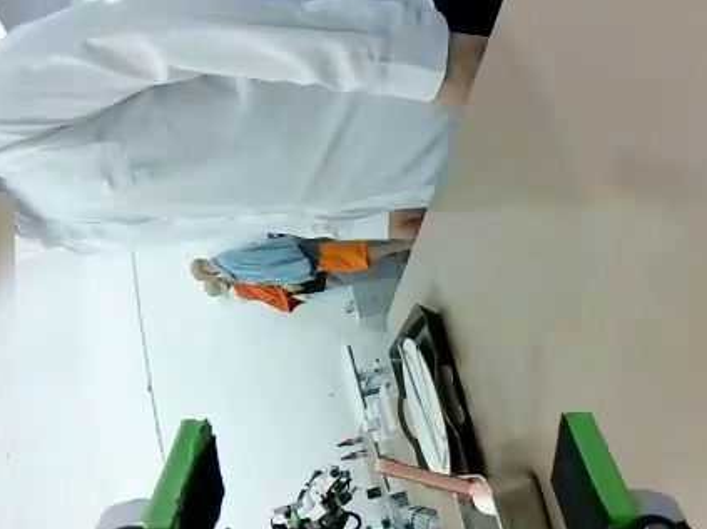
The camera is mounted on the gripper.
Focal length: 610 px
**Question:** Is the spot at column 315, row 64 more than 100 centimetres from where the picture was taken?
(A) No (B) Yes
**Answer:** A

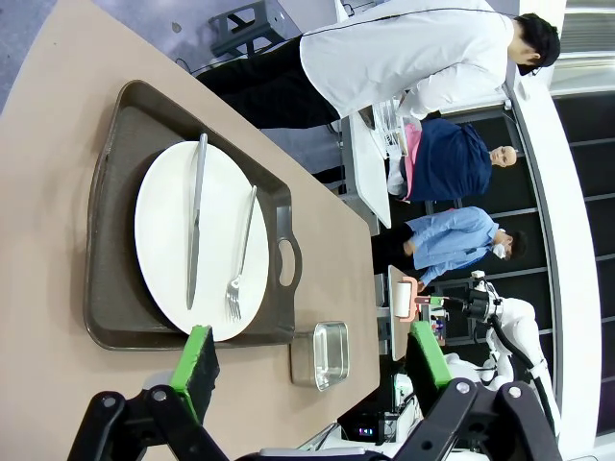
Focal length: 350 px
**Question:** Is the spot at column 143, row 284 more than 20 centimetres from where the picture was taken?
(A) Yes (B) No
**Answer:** A

